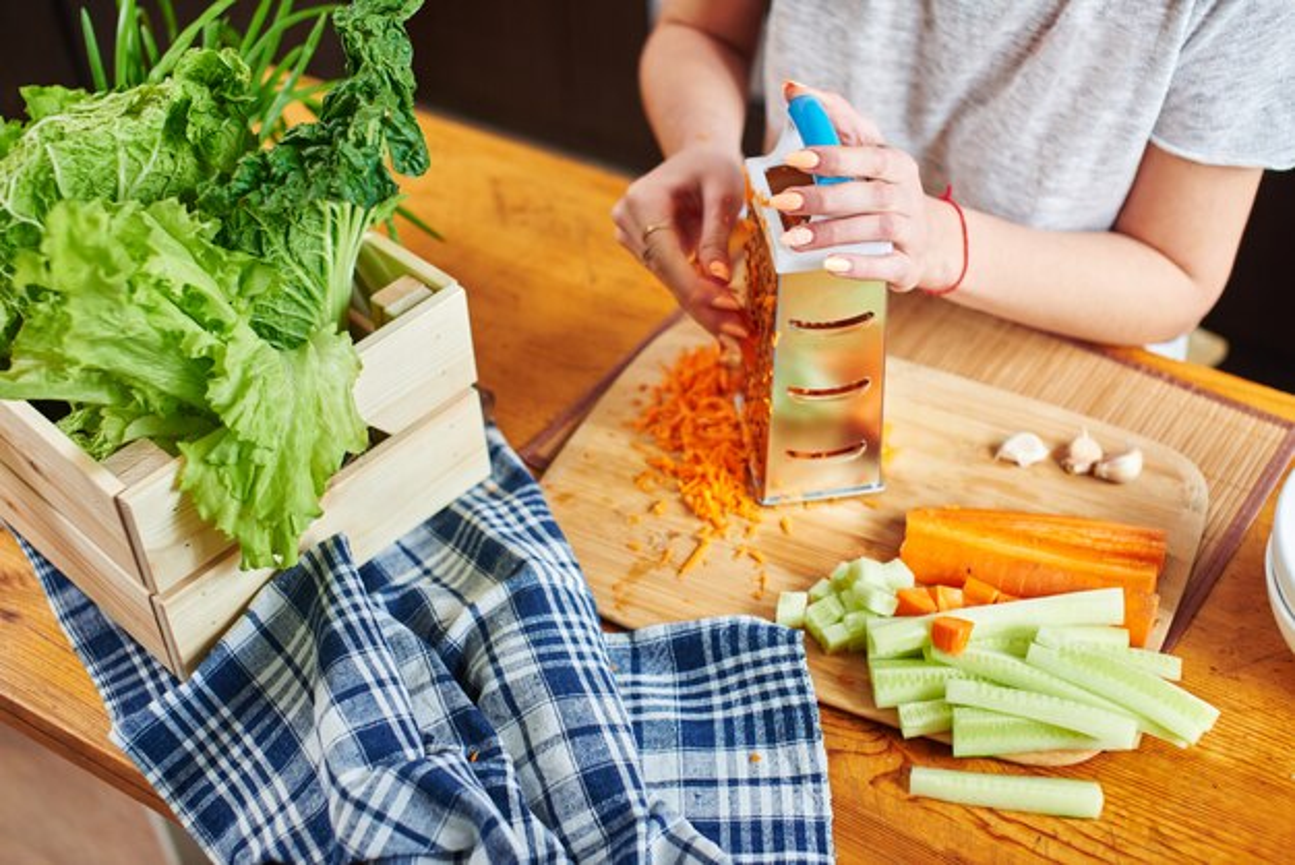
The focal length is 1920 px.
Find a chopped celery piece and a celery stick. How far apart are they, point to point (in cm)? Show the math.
Chopped celery piece: pixel (1002, 619), depth ≈ 95.0 cm
Celery stick: pixel (1039, 683), depth ≈ 92.3 cm
Offset in the image plane ≈ 3.1 cm
Depth offset = 95.0 - 92.3 = 2.7 cm
Total distance = sqrt(offset in the image plane^2 + depth offset^2) = sqrt(3.1^2 + 2.7^2) = 4.1 cm
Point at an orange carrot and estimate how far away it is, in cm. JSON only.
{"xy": [1053, 532], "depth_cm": 99.9}
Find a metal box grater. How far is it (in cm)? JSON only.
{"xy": [807, 356], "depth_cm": 98.5}
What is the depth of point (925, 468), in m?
1.058
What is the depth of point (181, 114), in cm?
91.7
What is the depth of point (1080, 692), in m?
0.919
